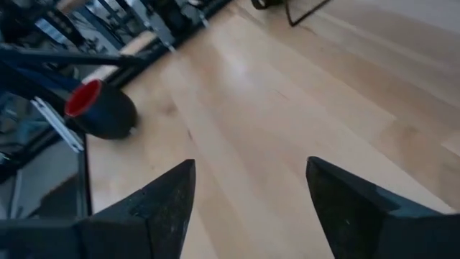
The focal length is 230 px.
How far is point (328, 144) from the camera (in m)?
0.304
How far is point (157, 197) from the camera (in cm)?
6.7
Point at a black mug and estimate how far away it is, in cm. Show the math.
Position in the image: (99, 106)
Edge pixels: (88, 133), (116, 88)
Size in the image = √((116 - 88)² + (133 - 88)²) = 53 px
Real size ≈ 10.0 cm
Depth = focal length · real size / size in the image = 230 · 10.0 / 53 = 43.4 cm
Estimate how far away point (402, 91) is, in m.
0.297
